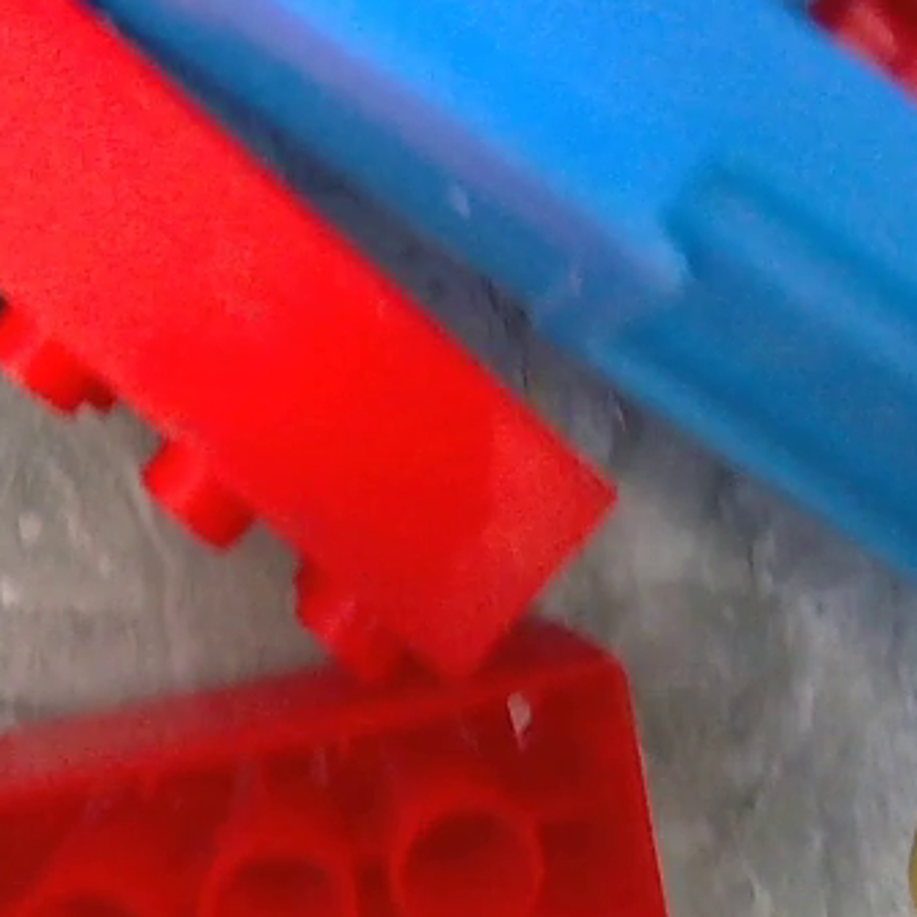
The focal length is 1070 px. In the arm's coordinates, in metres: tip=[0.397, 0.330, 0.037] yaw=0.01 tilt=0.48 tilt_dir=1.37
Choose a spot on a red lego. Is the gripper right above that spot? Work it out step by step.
Red lego: at (17, 146)
Spot straight below the gripper: (395, 836)
Offset right in the image ~ -0.027 m
Offset up in the image ~ 0.056 m
Image right, in the arm's axes = (cos(yaw), sin(yaw)) = (cos(0.01), sin(0.01)) = (1.000, 0.010)
Image up, in the arm's axes = (-sin(yaw), cos(yaw)) = (-0.010, 1.000)
Move = offset right * image right + offset up * image up = -0.027 * (1.000, 0.010) + 0.056 * (-0.010, 1.000) = (-0.028, 0.056) m
Target = tip + move = (0.397, 0.330) + (-0.028, 0.056) = (0.369, 0.386) m
Length of the move = sqrt((-0.028)**2 + 0.056**2) = 0.063 m
Lined up (within 0.02 m)? 0.063 >= 0.02, so no
